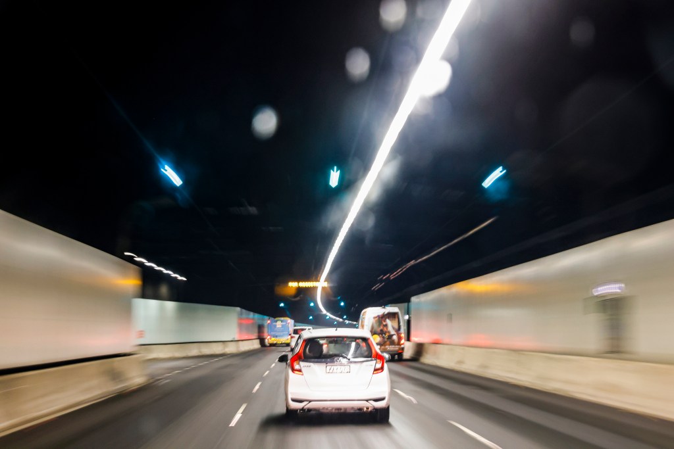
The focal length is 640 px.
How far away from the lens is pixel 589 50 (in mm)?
10773

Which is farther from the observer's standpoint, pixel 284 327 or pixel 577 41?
pixel 284 327

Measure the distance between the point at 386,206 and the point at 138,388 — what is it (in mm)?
10300

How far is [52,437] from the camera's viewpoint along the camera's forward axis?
10289mm

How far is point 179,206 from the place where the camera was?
879 inches

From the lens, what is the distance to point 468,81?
11.9 metres

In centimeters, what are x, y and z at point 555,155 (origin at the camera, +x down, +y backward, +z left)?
(-184, -1697, -580)

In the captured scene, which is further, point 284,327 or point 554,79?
point 284,327

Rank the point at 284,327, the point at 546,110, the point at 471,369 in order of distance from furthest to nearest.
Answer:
the point at 284,327, the point at 471,369, the point at 546,110

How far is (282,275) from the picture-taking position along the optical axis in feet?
152

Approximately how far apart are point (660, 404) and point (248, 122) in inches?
406

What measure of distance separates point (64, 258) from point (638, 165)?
14.7m

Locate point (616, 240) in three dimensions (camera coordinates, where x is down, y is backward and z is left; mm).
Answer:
(380, -15367, -6726)

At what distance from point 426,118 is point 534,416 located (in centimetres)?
657

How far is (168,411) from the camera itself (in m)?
13.6

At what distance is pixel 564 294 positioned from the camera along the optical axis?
18516 millimetres

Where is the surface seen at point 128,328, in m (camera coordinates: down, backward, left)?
(3.48, -21.39, 6.98)

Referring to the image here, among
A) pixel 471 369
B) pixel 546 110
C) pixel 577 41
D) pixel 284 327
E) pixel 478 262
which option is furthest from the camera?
pixel 284 327

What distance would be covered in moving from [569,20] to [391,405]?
8678mm

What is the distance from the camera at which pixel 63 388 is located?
47.2 feet

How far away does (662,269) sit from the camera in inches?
527

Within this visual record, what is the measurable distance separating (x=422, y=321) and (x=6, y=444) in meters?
32.7

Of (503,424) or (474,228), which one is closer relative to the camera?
(503,424)
